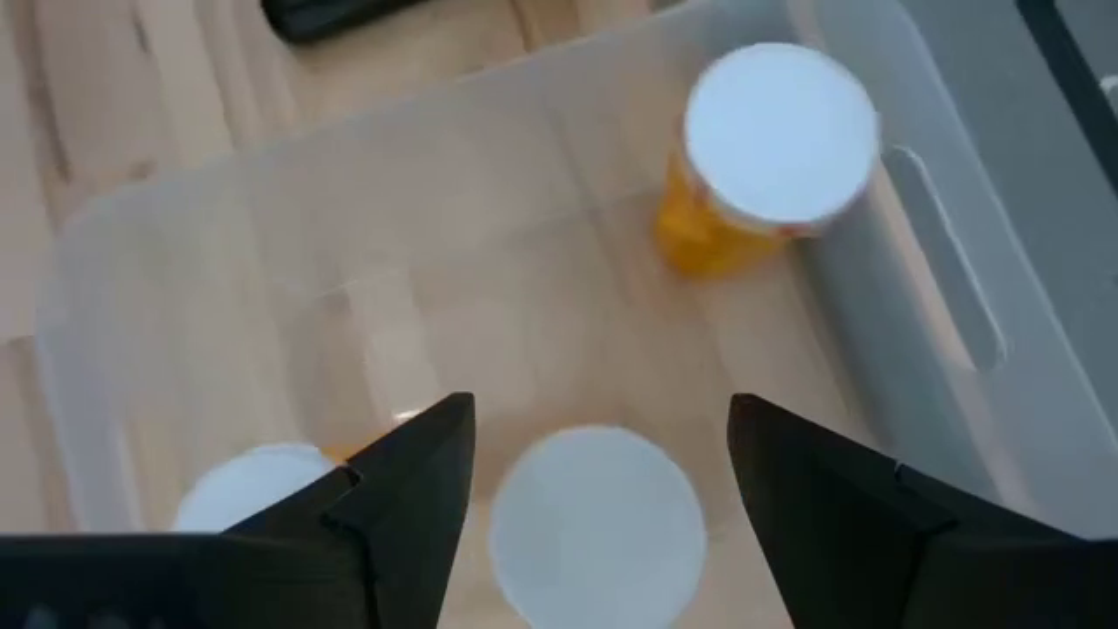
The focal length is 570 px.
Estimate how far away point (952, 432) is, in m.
0.147
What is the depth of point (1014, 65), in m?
0.213
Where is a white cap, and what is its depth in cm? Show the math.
Pixel: (781, 131)
Edges: (685, 135), (877, 135)
Apparent size = 877 - 685 = 192 px
Actual size: about 4.3 cm
Depth = focal length * actual size / apparent size = 570 * 4.3 / 192 = 12.8 cm
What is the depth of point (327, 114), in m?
0.208
